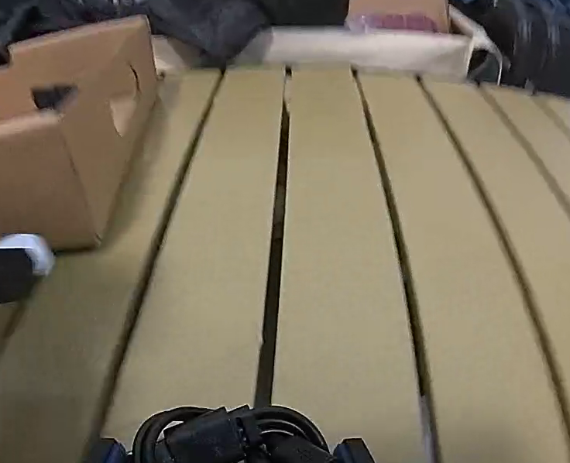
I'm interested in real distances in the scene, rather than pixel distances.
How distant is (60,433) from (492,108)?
380 mm

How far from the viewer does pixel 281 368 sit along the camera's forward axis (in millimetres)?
169

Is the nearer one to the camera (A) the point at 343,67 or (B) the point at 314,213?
(B) the point at 314,213

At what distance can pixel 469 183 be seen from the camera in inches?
10.59

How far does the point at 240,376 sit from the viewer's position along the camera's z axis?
167 mm

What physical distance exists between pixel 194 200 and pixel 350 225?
85 mm

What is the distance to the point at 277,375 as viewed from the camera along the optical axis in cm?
16.6

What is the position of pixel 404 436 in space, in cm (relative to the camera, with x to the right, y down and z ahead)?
(4.2, 6.7, 14.6)

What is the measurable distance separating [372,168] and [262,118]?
100 millimetres

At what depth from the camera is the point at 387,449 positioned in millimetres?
143

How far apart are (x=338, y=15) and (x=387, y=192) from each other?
25.7cm

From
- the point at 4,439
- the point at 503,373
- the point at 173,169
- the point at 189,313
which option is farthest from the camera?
the point at 173,169

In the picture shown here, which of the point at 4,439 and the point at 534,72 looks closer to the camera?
the point at 4,439

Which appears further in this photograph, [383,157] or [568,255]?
[383,157]

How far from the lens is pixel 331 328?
0.605ft

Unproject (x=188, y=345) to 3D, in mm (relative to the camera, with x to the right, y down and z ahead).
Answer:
(-37, 44, 178)

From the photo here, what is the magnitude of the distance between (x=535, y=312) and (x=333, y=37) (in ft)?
1.122

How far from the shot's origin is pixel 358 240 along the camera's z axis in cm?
22.7

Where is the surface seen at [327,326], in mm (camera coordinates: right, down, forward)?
(17, 37, 185)

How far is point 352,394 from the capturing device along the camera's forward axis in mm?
160

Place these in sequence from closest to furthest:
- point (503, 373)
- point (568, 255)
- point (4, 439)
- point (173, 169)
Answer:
point (4, 439)
point (503, 373)
point (568, 255)
point (173, 169)

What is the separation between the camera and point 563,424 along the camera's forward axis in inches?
5.75

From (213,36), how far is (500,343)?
1.194ft
